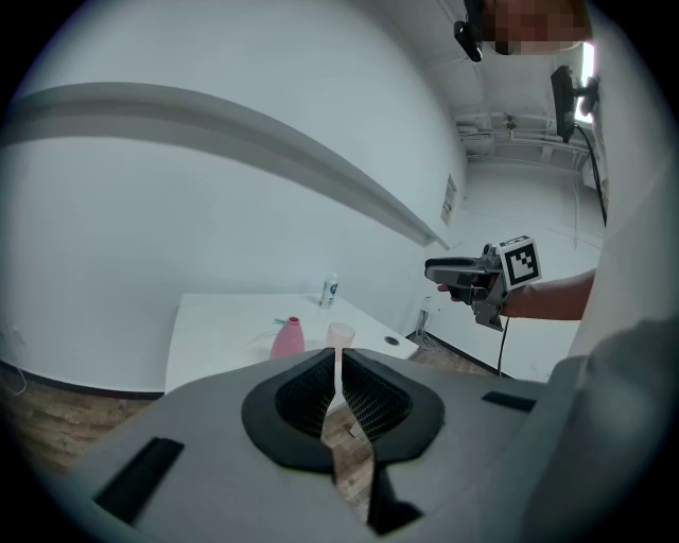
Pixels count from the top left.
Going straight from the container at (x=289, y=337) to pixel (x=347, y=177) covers 35.7in.
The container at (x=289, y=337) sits 12.5in from the camera.
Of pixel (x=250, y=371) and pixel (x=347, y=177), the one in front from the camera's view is pixel (x=250, y=371).
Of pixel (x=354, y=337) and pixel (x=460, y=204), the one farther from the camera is pixel (x=460, y=204).
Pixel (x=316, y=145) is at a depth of 23.6in.
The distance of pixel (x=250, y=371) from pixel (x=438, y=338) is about 116.2in.
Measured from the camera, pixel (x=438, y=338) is 89.6in away.
